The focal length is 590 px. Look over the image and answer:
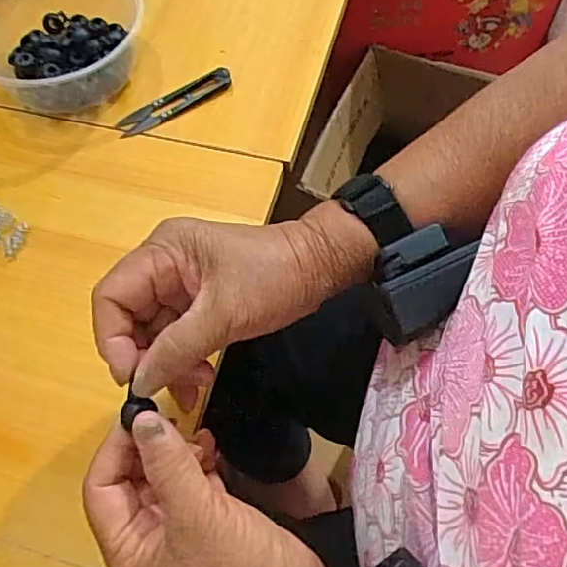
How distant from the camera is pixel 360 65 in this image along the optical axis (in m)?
0.911

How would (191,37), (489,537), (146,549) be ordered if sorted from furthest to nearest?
(191,37) → (146,549) → (489,537)

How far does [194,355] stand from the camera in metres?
0.281

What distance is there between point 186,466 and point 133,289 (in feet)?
0.282

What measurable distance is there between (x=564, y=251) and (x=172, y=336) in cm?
17.1

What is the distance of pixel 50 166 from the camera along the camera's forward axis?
1.523ft

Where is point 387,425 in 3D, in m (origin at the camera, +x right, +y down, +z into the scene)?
(0.054, 0.073, 0.310)

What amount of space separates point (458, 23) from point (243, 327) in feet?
2.591

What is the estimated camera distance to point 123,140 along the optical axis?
1.549 feet

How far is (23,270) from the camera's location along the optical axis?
1.385ft

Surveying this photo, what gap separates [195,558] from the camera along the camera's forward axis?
0.846 ft

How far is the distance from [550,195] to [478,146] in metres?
0.098

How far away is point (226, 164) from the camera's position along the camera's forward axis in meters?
0.458

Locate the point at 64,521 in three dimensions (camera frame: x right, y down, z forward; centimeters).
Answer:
(-12.6, 13.6, 34.9)

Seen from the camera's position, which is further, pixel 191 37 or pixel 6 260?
pixel 191 37

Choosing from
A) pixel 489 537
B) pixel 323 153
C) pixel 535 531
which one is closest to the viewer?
pixel 535 531

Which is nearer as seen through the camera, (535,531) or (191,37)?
(535,531)

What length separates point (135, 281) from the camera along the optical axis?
0.284 meters

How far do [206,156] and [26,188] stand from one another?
5.51 inches

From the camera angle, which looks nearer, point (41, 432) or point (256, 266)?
point (256, 266)

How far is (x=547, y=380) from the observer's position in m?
0.191

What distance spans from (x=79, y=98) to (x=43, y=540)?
325 millimetres

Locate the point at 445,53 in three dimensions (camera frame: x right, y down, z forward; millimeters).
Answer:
(261, -369, 938)
